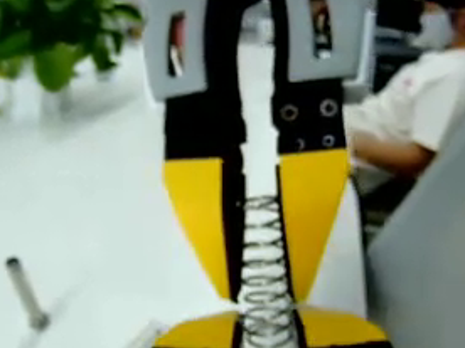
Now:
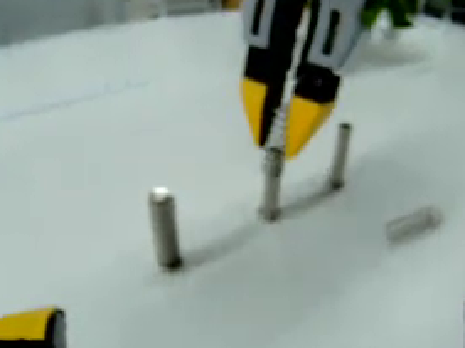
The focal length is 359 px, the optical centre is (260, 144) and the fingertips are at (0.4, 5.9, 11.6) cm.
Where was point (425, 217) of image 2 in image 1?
[148, 342]
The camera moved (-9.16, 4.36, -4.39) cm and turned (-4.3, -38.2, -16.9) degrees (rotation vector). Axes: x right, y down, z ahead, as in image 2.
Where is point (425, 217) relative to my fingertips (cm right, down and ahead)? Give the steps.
In image 1: (148, 342)
Lens distortion: too large to triangulate
Estimated depth ≈ 25.5 cm
Right of the camera ≈ 12.9 cm
Down from the camera ≈ 5.7 cm
From the fingertips = (right, down, depth) − fingertips = (12.9, 5.7, 25.5) − (0.4, 5.9, 11.6) = (12.5, -0.2, 13.9) cm
Is that point where the fingertips would close? no
